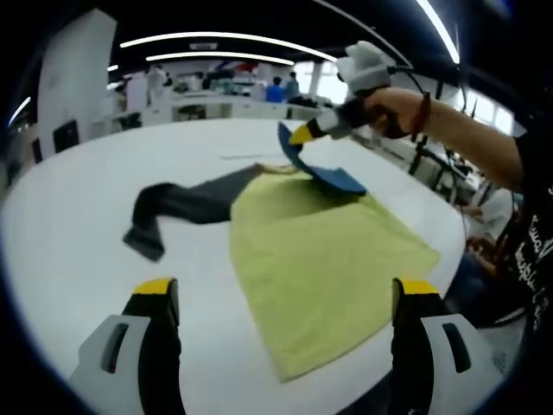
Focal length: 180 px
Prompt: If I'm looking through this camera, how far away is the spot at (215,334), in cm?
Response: 14.4

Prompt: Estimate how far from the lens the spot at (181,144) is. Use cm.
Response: 54.5

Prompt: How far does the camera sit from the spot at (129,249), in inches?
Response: 7.7

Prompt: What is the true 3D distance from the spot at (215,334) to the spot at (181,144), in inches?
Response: 23.5

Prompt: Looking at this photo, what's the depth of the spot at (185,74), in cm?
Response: 413.4

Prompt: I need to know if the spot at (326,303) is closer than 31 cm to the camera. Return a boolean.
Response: True

